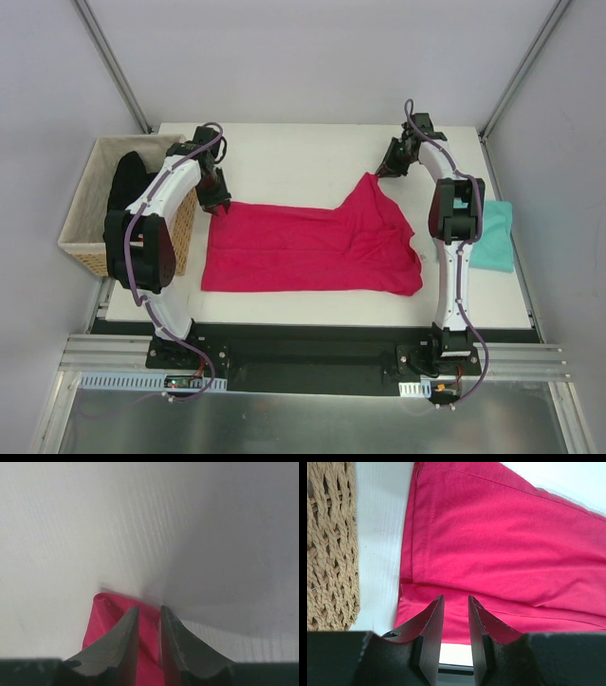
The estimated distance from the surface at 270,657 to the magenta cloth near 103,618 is 9.4 centimeters.
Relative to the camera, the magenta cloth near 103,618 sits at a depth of 16.2 centimeters.
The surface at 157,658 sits 16.2 centimeters from the camera.
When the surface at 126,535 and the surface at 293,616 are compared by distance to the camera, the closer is the surface at 293,616.
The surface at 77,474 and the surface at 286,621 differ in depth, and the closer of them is the surface at 286,621.
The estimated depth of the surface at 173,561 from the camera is 13.4 centimeters.
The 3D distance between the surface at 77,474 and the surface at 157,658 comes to 11.4 centimeters.
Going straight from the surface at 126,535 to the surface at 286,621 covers 8.8 centimeters.
